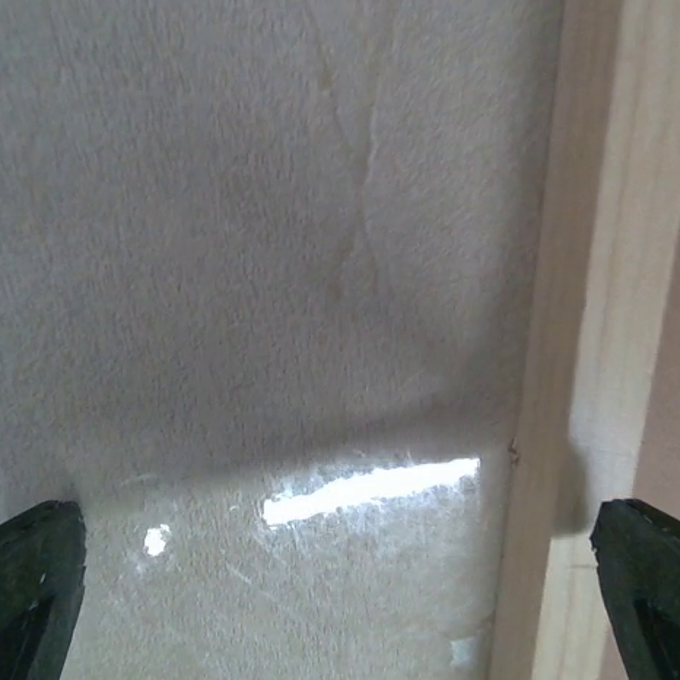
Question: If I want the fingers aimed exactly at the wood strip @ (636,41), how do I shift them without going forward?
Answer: right 4.2 centimeters / up 7.4 centimeters

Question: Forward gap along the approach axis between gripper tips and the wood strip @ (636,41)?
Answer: ~1.9 centimeters

